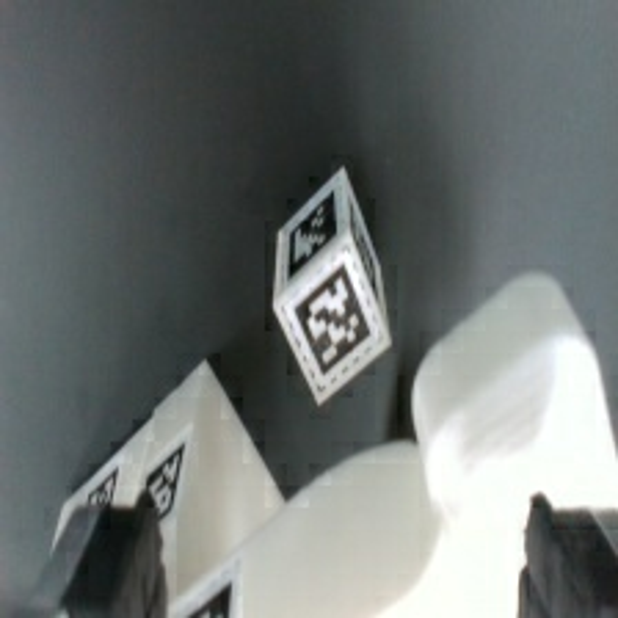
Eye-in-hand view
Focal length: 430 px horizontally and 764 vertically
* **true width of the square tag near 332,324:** 0.8 in
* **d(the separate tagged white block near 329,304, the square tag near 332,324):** 0.2 in
